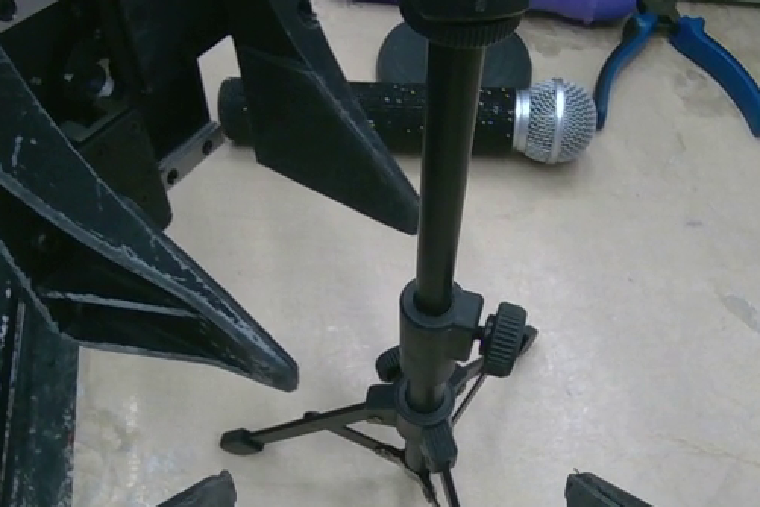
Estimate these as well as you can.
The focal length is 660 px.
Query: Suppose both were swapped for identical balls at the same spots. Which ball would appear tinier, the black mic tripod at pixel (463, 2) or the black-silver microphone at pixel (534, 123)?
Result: the black-silver microphone
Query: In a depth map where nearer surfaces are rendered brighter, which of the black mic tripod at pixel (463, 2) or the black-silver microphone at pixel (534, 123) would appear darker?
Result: the black-silver microphone
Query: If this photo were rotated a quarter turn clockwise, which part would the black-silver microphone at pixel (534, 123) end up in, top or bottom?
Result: bottom
